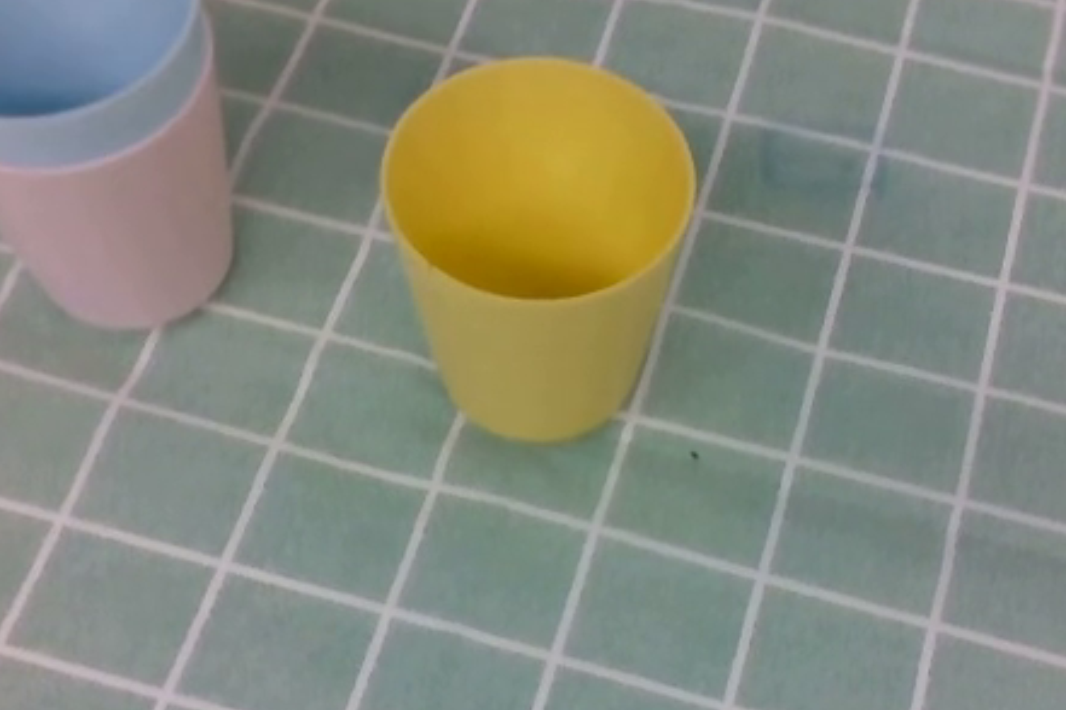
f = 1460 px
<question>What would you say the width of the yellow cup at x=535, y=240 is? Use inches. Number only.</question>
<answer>2.9</answer>
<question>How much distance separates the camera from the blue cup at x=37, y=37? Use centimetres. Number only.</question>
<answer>40.2</answer>
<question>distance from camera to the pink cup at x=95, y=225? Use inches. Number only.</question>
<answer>15.3</answer>
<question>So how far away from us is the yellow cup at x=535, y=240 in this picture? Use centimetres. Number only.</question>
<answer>43.0</answer>
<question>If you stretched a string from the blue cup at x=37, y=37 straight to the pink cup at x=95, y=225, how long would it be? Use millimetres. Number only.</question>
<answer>59</answer>
